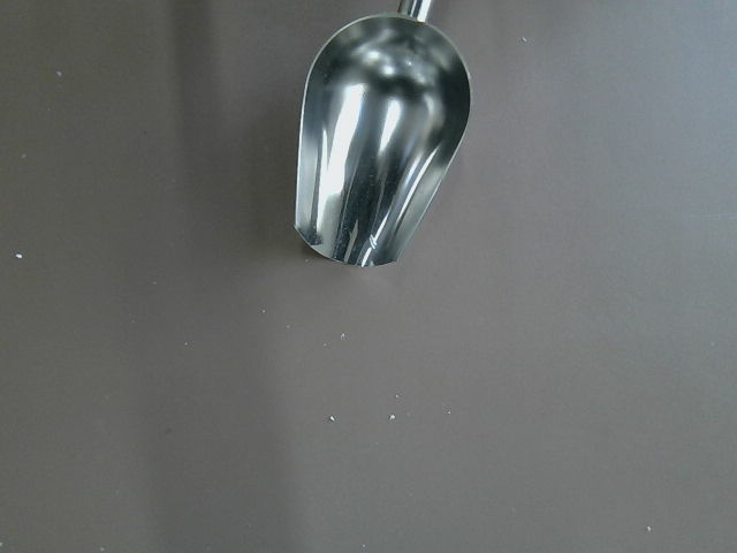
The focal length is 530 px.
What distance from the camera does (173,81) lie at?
33.9cm

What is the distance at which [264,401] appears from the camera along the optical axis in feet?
1.14

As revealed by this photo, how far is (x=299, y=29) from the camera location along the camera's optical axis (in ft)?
1.12

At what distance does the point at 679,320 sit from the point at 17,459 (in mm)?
443

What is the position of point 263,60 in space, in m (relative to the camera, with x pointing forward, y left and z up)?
(0.341, 0.068, 0.137)

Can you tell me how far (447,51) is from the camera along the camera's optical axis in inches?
11.81

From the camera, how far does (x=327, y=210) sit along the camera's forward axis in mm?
327

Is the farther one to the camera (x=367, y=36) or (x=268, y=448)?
(x=268, y=448)

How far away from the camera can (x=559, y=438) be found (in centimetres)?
35.5

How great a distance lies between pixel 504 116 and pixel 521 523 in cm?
27.0

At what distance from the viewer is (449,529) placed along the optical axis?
1.160 feet

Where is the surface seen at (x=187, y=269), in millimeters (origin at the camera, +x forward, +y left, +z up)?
(342, 117, 4)

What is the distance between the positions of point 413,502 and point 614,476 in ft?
0.45

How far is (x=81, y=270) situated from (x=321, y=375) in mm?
168

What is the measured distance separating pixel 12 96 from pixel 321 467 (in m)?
0.31

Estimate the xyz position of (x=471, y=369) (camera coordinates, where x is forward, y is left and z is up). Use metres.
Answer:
(0.351, -0.067, -0.062)

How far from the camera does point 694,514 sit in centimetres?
36.0

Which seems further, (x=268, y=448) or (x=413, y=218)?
(x=268, y=448)

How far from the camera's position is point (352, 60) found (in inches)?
12.30

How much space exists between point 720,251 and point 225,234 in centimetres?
32.8

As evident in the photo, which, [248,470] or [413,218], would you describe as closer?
[413,218]
